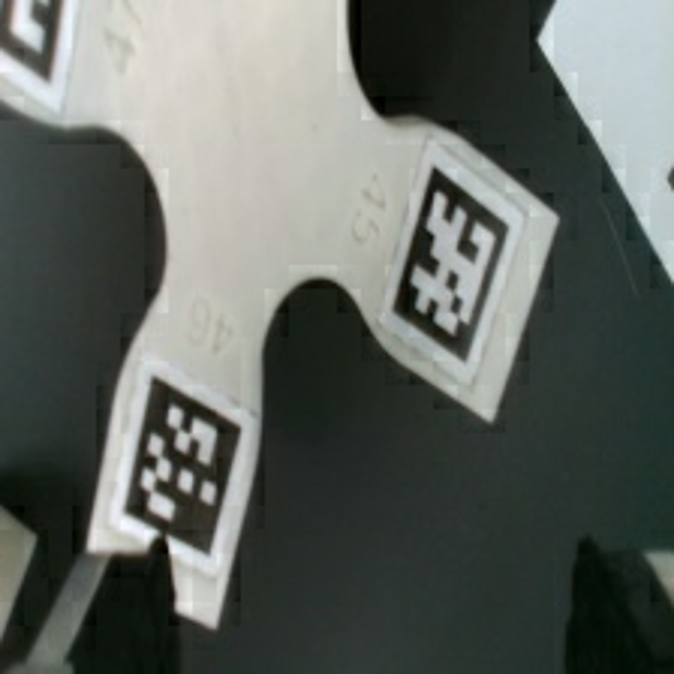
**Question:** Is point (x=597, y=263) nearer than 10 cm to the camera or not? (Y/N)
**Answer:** N

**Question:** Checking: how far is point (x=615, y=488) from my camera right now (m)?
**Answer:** 0.172 m.

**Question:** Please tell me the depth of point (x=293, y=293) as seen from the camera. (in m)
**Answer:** Estimated at 0.142 m.

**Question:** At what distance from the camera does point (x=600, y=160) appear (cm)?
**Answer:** 14.9 cm.

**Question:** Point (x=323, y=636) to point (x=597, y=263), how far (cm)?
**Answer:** That's roughly 11.5 cm.

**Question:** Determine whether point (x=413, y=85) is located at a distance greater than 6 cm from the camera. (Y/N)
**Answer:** Y

